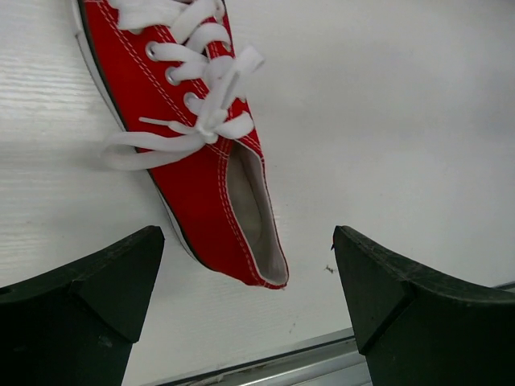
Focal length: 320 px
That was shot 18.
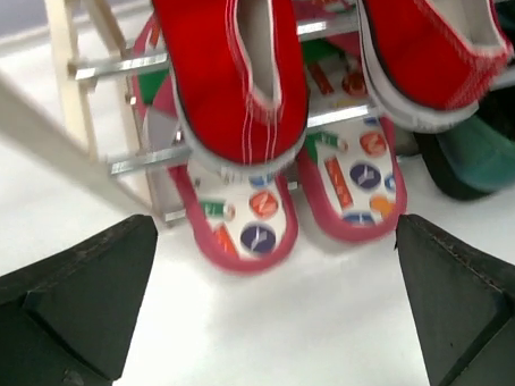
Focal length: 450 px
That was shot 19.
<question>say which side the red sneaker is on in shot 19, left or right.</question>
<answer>right</answer>
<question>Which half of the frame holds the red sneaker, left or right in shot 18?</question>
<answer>left</answer>
